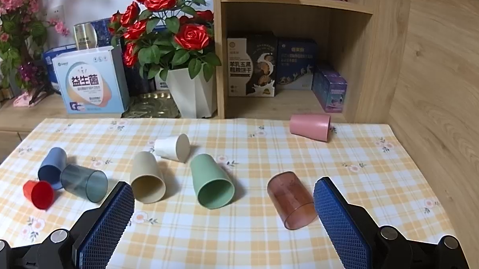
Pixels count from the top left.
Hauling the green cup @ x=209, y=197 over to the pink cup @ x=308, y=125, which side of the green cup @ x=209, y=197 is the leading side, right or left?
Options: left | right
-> right
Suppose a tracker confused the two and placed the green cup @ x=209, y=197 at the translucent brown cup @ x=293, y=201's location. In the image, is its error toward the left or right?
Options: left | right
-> right
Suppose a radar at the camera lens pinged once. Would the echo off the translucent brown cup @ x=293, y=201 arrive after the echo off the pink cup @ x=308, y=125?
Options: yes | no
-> no
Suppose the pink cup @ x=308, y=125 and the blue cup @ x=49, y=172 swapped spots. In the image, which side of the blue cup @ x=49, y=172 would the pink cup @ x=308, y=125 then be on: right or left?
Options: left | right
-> left
